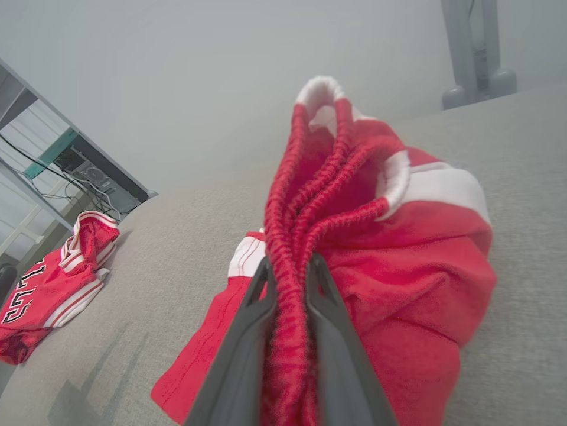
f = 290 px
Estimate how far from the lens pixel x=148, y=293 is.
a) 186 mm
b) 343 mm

b

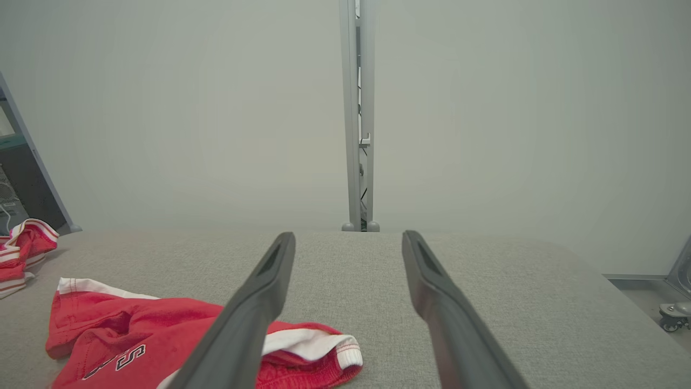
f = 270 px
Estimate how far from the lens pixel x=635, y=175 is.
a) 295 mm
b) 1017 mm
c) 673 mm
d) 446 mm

c

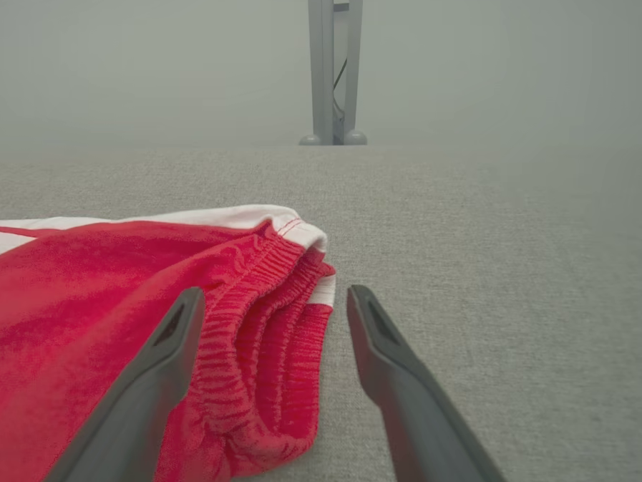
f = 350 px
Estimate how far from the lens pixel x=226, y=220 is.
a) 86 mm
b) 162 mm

b

